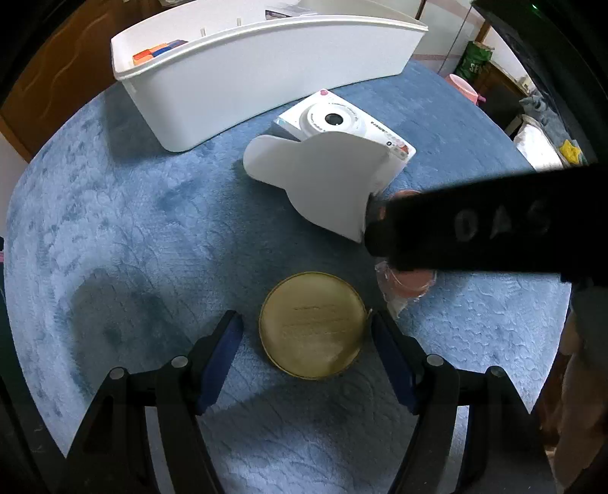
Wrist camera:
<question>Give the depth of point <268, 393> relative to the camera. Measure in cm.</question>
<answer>10.3 centimetres</answer>
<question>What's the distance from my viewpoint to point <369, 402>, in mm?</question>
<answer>104 millimetres</answer>
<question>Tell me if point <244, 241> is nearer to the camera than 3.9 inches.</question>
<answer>No</answer>
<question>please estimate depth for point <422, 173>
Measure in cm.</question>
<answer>15.5 centimetres</answer>
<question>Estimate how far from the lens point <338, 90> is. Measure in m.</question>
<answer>0.180 metres</answer>
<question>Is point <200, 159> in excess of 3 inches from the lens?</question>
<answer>Yes</answer>
